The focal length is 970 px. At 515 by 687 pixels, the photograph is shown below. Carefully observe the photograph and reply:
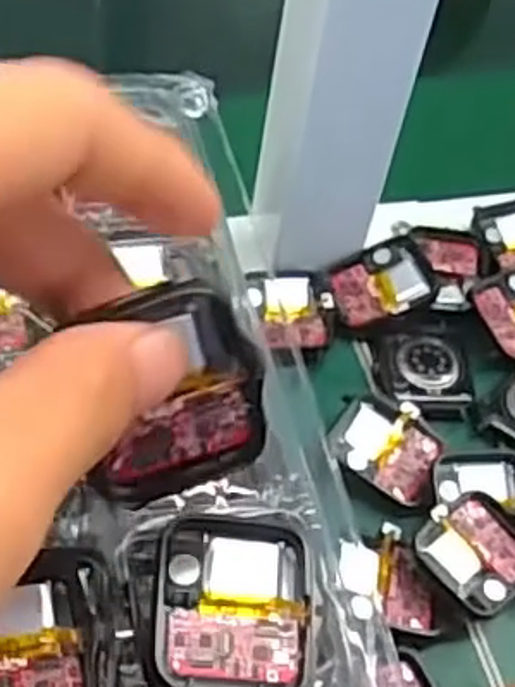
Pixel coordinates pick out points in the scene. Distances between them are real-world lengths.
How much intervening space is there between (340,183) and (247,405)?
0.22 meters

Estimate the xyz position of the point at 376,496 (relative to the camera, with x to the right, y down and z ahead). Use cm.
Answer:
(4.3, 5.6, 35.6)

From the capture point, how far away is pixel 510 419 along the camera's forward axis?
388 mm

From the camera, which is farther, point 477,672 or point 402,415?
point 402,415

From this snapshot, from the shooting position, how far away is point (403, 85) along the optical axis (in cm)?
37.1

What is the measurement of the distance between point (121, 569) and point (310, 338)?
0.635 feet

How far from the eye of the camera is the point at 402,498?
0.36 meters

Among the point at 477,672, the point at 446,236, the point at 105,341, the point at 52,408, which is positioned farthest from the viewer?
the point at 446,236

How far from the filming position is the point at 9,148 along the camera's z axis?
13.5 centimetres

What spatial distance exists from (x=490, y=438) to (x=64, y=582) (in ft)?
0.70

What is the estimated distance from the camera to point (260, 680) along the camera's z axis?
213mm

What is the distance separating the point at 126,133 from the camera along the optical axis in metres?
0.16

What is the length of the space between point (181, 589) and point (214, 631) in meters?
0.01

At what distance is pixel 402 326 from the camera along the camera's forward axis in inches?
16.03

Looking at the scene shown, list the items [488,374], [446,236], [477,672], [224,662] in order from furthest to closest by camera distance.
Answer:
[446,236], [488,374], [477,672], [224,662]

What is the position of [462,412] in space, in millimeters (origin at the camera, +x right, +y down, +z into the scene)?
(79, 28, 389)

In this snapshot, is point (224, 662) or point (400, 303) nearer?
point (224, 662)

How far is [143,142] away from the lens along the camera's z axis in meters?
0.16

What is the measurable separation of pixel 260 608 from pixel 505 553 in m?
0.15

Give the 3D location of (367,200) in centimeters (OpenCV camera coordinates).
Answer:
(4.3, -5.6, 40.7)

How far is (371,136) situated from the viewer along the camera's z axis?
1.271ft

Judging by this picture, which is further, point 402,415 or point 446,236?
point 446,236
